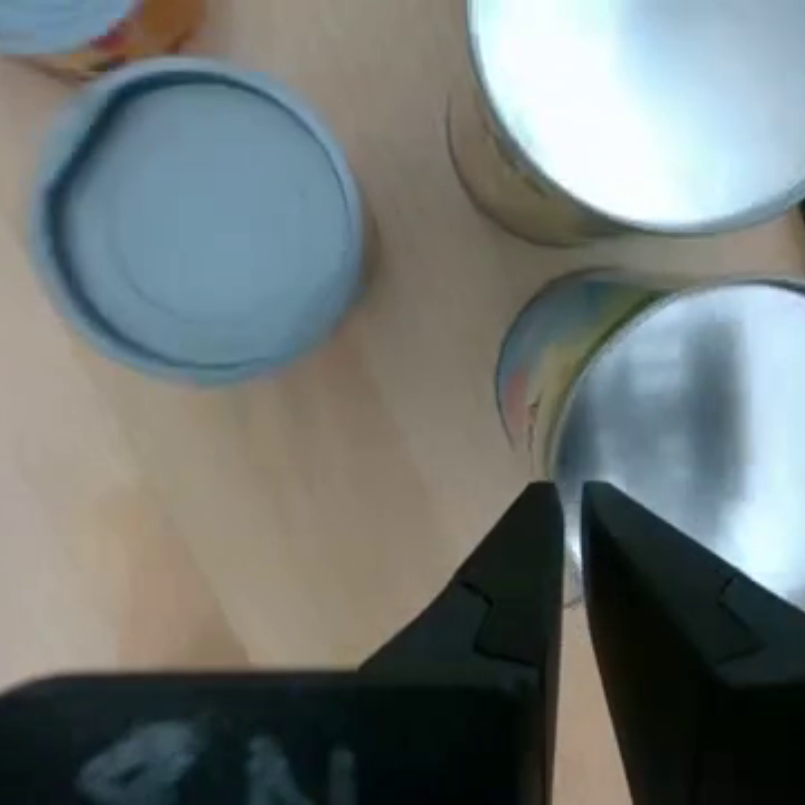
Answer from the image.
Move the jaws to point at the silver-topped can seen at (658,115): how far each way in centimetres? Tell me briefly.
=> 1.3 cm right and 5.8 cm up in the tool frame.
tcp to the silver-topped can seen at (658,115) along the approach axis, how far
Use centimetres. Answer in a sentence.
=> It's 2.0 cm.
